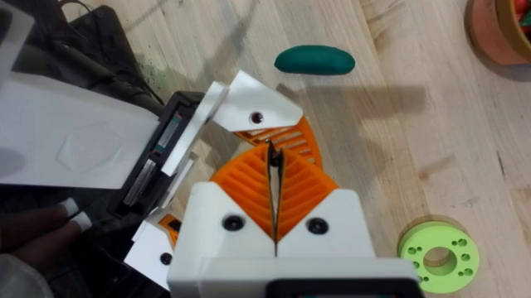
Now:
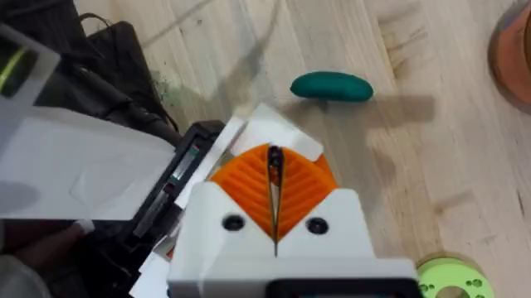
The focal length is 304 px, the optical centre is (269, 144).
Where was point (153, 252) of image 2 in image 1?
[145, 221]
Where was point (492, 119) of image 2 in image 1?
[471, 84]
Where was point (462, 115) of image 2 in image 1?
[442, 81]
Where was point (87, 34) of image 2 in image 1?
[69, 20]
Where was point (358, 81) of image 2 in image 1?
[341, 53]
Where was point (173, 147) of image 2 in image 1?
[157, 117]
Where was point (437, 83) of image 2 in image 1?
[417, 51]
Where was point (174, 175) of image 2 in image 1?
[159, 143]
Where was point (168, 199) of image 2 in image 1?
[155, 168]
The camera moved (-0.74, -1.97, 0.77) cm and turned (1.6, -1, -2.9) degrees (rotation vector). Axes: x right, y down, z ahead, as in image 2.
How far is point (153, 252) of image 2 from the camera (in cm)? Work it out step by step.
In image 1: (145, 221)
Lens distortion: small
Without the rotation = (145, 221) rotated by (-1.6, 1, 2.9) degrees = (146, 223)
Shift in y = 223 - 252 = -29 px
Pixels from centre = 223 - 144 = 79 px
Depth = (focal length · move down - pixels from centre · move ahead) / shift = (304 · (-1.97) - 79 · 0.77) / (-29) = (-598.88 - 60.83) / (-29) = -659.71 / (-29) = 22.7 cm
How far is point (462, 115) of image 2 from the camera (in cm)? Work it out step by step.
In image 1: (442, 81)
Lens distortion: small
Without the rotation = (442, 81) rotated by (-1.6, 1, 2.9) degrees = (451, 98)
Shift in y = 98 - 115 = -17 px
Pixels from centre = 98 - 144 = -46 px
Depth = (focal length · move down - pixels from centre · move ahead) / shift = (304 · (-1.97) - (-46) · 0.77) / (-17) = (-598.88 - (-35.42)) / (-17) = -563.46 / (-17) = 33.1 cm
